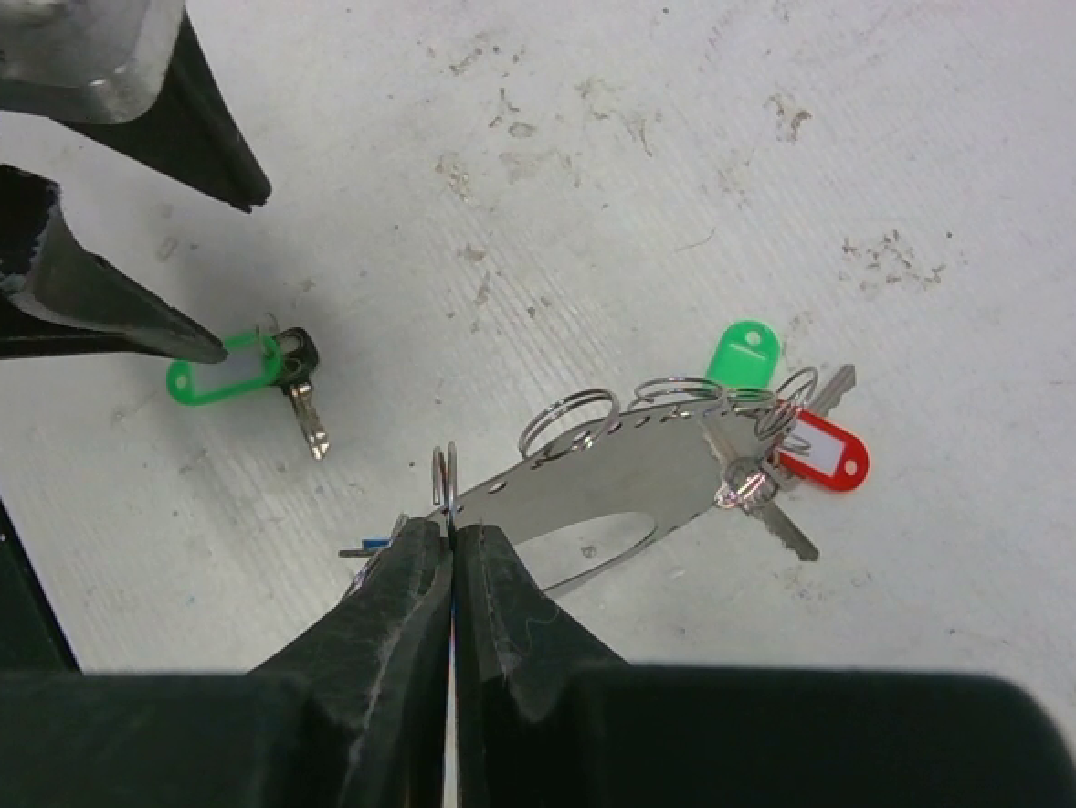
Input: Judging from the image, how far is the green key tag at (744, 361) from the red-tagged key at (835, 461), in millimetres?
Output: 49 mm
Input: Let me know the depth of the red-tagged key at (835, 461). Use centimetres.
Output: 28.7 cm
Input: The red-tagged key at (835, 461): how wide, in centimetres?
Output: 3.1 cm
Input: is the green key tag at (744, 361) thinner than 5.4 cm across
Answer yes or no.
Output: yes
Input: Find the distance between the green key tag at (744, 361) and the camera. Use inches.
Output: 11.7 in
